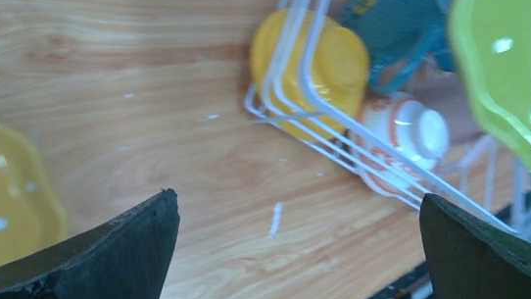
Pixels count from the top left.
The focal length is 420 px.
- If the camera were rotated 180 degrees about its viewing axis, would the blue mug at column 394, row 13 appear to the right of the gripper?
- no
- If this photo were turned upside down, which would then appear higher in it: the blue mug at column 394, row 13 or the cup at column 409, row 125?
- the cup
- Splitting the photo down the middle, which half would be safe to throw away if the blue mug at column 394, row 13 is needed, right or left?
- left
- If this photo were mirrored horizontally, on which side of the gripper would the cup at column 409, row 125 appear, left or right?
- left
